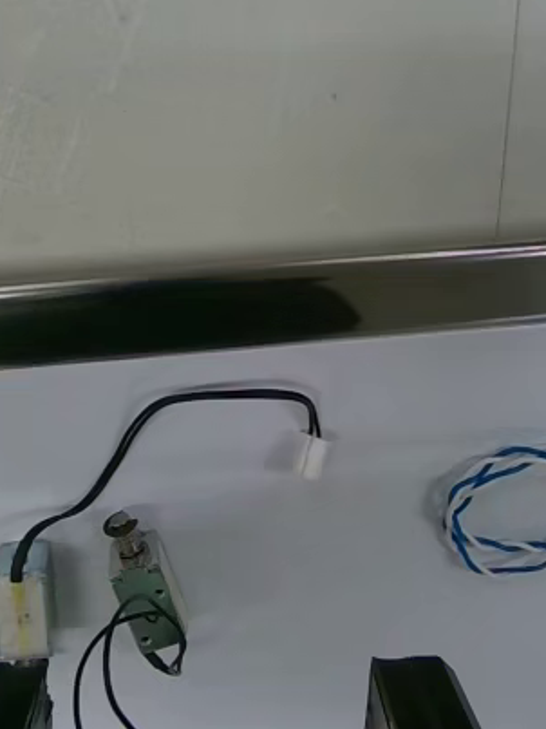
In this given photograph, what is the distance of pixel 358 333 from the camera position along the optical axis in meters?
0.11

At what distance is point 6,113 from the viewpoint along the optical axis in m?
0.11

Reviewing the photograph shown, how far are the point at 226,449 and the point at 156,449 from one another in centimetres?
1.4

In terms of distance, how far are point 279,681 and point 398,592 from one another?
0.03m

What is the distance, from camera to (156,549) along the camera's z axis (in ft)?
0.47

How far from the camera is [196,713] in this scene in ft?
0.53

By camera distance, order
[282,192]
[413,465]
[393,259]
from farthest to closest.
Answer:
[413,465] > [282,192] > [393,259]

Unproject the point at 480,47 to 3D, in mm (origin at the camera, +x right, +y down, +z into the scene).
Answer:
(35, -54, 123)

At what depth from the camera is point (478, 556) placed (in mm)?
159

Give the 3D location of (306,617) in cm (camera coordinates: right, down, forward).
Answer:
(0.7, 5.5, 15.7)

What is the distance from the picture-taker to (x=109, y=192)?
0.392 ft

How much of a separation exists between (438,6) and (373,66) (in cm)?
1.4

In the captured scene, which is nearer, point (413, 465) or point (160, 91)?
point (160, 91)

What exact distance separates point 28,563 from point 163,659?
0.04 meters

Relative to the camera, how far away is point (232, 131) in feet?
0.39

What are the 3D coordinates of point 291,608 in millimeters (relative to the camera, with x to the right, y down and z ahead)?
(4, 53, 155)

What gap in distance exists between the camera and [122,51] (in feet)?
0.37

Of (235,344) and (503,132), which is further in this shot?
(503,132)

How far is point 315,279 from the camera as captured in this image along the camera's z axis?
0.333 ft

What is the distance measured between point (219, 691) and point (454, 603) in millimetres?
56

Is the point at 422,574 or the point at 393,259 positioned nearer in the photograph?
the point at 393,259

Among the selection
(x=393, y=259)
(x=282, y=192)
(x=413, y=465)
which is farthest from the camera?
(x=413, y=465)

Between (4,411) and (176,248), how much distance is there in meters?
0.04
